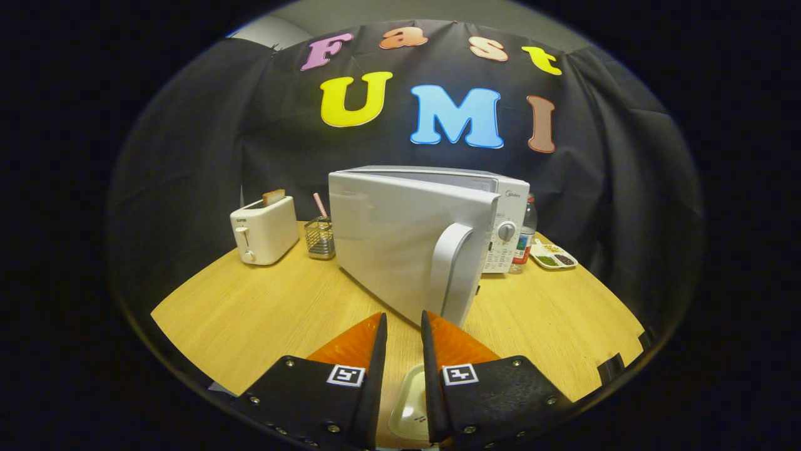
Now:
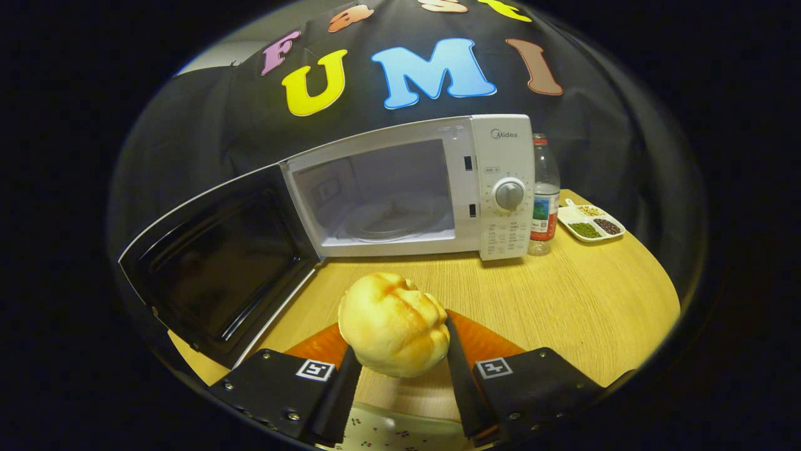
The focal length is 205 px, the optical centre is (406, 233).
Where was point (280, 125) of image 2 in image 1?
[306, 128]
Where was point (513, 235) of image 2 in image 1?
[503, 257]
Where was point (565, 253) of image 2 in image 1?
[532, 274]
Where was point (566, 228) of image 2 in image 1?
[533, 258]
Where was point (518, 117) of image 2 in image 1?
[523, 184]
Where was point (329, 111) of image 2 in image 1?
[359, 129]
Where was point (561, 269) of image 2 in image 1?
[529, 284]
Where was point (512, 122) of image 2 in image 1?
[519, 187]
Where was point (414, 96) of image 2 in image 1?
[437, 137]
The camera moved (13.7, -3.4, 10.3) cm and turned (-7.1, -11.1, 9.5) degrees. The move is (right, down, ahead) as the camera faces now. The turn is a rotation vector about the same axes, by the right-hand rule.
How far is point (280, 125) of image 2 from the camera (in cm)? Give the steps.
Match in image 1: (306, 128)
Lens distortion: too large to triangulate
Depth by eye ~ 61.2 cm
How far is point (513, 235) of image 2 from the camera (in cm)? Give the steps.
Match in image 1: (503, 257)
Lens distortion: too large to triangulate
Depth by eye ~ 26.6 cm
